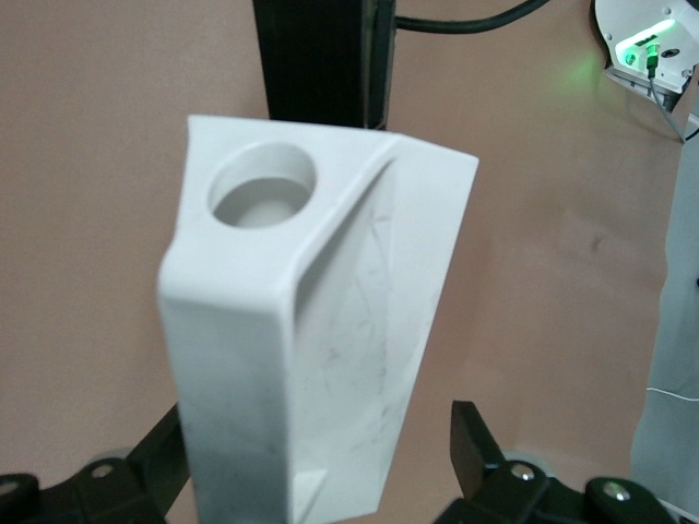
Guess how far the point at (414,122) is from the lens. Tell me briefly.
Answer: About 53.9 cm.
What's the camera's distance to the cup at (318,306)? Tell me briefly.
Answer: It's about 8.7 cm away.
I need to know: is the point at (295,204) nearer the camera than the point at (398,360) is?
Answer: Yes.
How far away does the point at (397,503) sit from the point where this was shot? Tell me briefly.
Answer: About 50.8 cm from the camera.
Would the point at (158,223) be farther from the viewpoint than the point at (363,210)?
Answer: Yes.
What's the z-distance of the point at (179,278) from the camera? Tell me briefly.
Answer: It's about 6.0 cm away.
